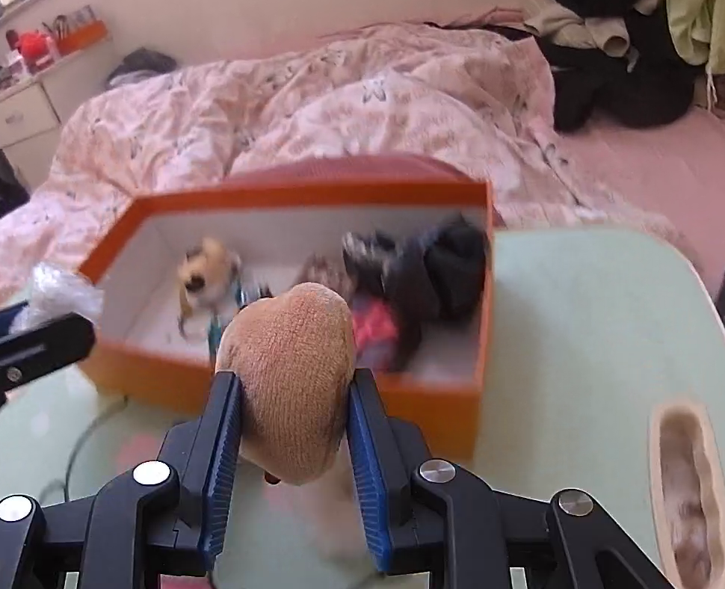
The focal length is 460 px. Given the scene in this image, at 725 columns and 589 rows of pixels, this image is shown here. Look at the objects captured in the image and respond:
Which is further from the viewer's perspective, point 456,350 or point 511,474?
point 456,350

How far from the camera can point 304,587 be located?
0.18 m

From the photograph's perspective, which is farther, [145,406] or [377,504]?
[145,406]

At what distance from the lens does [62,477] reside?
24.2cm

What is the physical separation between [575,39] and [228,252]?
1.13 meters

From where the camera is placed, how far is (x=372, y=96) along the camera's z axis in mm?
732

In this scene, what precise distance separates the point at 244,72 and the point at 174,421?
0.99 metres

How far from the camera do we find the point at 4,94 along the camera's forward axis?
1219 mm

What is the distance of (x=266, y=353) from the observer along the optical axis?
0.11 metres

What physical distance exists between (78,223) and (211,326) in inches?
27.76

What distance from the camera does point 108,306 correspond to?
0.31m

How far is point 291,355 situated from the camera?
110 mm

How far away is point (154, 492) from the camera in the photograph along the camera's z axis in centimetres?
6.6

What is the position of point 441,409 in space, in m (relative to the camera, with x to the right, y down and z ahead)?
(0.032, 0.046, 0.178)

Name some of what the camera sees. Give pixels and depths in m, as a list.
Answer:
- mint-green lap table [593, 327]: 0.248 m

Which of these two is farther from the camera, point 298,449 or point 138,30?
point 138,30

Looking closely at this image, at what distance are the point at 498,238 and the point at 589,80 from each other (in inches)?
27.71

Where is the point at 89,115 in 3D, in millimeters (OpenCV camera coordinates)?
(-743, -494, 1038)
